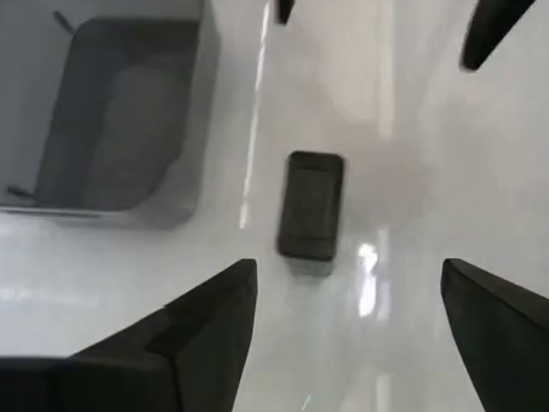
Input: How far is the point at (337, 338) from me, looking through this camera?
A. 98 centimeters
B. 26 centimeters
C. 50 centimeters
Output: B
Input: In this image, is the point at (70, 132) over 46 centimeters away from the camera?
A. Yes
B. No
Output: B
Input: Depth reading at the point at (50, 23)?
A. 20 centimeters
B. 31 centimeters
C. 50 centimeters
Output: B
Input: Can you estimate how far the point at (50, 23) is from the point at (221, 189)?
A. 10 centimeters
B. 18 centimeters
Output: B
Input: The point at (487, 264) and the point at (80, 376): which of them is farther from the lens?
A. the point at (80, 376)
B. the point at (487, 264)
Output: B
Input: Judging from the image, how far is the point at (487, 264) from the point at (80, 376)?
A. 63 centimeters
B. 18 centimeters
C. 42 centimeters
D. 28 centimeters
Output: D
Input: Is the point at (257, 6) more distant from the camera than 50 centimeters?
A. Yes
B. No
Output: B
